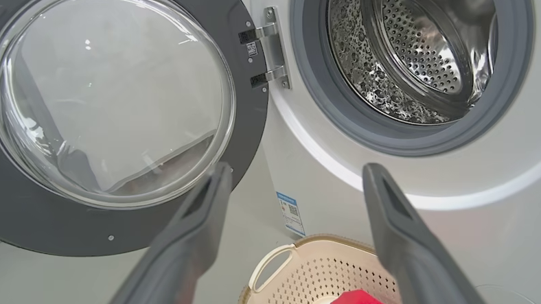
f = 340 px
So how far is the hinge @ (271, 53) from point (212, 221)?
~52.4 cm
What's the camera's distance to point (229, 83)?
~51.0 cm
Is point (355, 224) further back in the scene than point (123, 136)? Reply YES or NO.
YES
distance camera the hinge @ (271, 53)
~57.8 cm
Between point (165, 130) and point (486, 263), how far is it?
~46.6 cm
